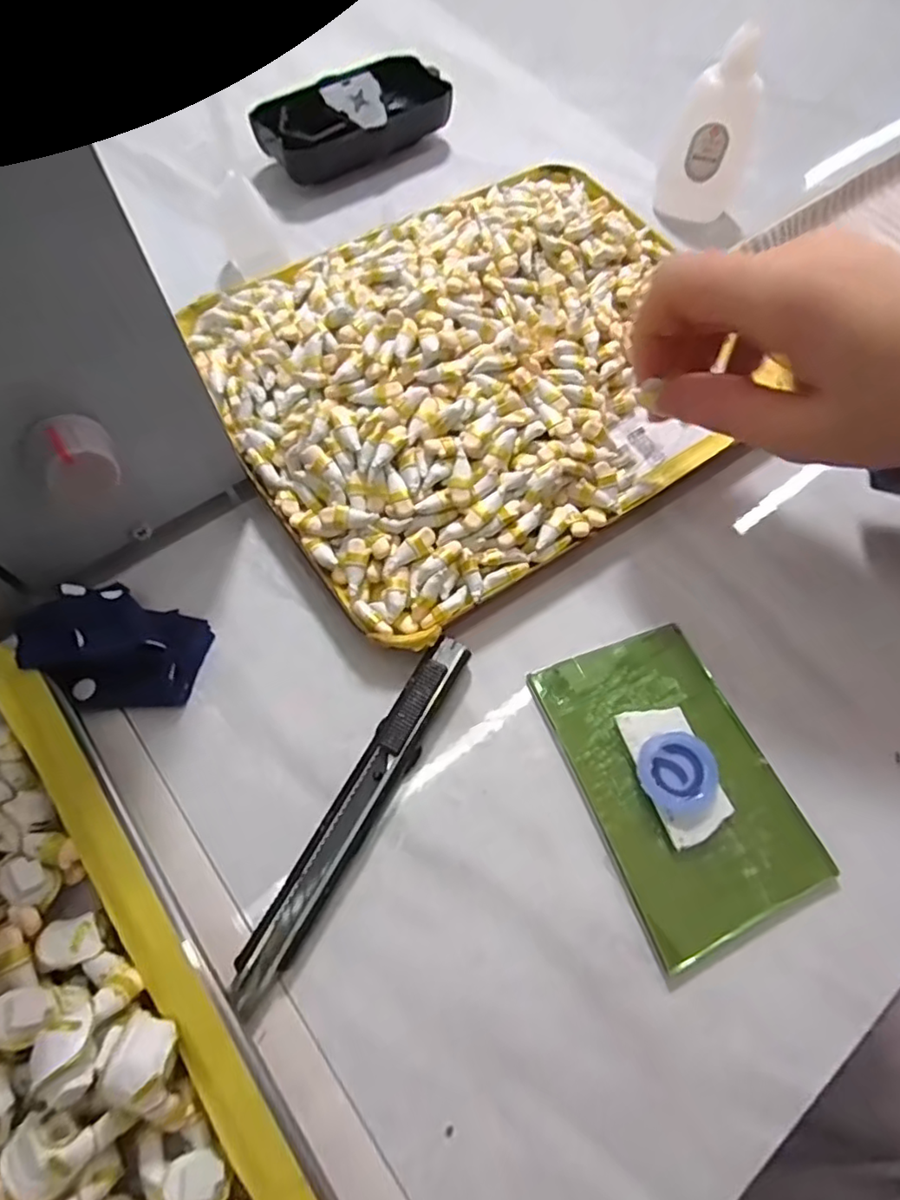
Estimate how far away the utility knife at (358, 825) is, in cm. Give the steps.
Edges: (459, 643), (234, 1011)
True size parallel to the image plane ~ 14.7 cm
Apparent size = sqrt((459 - 234)**2 + (1011 - 643)**2) = 431 px
Focal length ~ 610 px
Distance = focal length * true size / apparent size = 610 * 14.7 / 431 = 20.8 cm
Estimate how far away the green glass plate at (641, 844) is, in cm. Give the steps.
Edges: (608, 645), (750, 932)
True size parallel to the image plane ~ 11.4 cm
Apparent size = sqrt((750 - 608)**2 + (932 - 645)**2) = 320 px
Distance = focal length * true size / apparent size = 610 * 11.4 / 320 = 21.7 cm
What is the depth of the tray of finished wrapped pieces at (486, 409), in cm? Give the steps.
Edges: (239, 460), (667, 248)
True size parallel to the image plane ~ 21.7 cm
Apparent size = sqrt((667 - 239)**2 + (460 - 248)**2) = 478 px
Distance = focal length * true size / apparent size = 610 * 21.7 / 478 = 27.7 cm
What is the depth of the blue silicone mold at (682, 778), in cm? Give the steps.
Edges: (683, 732), (683, 825)
True size parallel to the image plane ~ 3.3 cm
Apparent size = 825 - 732 = 93 px
Distance = focal length * true size / apparent size = 610 * 3.3 / 93 = 21.6 cm
